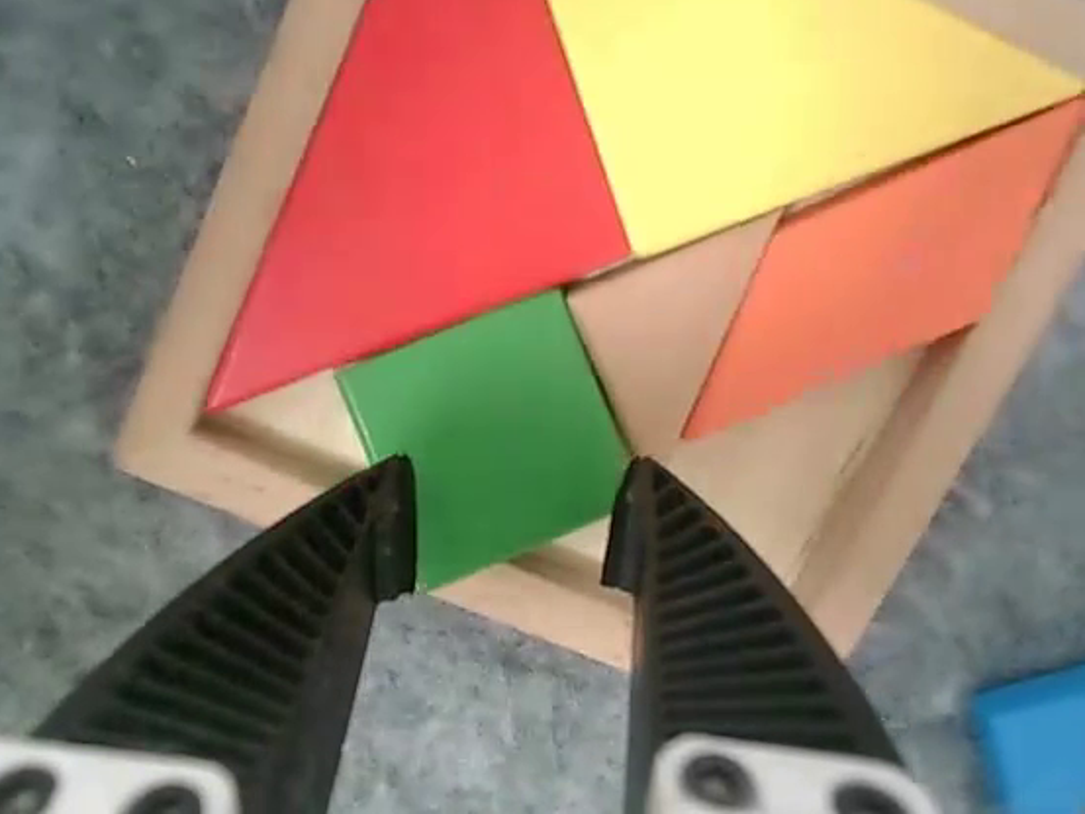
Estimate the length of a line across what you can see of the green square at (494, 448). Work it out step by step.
Physical size ≈ 3.8 cm
Edge pixels: (445, 329), (534, 546)
Size in the image = √((534 − 445)² + (546 − 329)²) = 235 px
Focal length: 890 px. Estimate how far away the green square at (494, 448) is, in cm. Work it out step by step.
Depth = focal length × physical size ÷ size in the image = 890 × 3.8 ÷ 235 = 14.4 cm
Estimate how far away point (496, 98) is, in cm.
12.9
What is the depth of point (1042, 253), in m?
0.135
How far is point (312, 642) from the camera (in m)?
0.093
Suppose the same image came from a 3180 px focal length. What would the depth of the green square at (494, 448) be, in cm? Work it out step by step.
Depth = focal length × physical size ÷ size in the image = 3180 × 3.8 ÷ 235 = 51.4 cm
